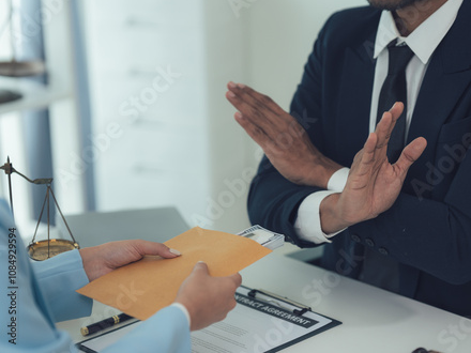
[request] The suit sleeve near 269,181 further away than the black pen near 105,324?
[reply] yes
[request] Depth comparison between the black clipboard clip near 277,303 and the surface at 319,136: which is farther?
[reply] the surface at 319,136
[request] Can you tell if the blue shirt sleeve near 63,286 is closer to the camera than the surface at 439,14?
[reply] yes
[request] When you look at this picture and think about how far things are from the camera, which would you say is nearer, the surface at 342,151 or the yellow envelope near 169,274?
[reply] the yellow envelope near 169,274
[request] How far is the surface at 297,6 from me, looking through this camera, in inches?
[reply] 100.9 inches
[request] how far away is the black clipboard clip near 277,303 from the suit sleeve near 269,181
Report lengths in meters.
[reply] 0.338 meters
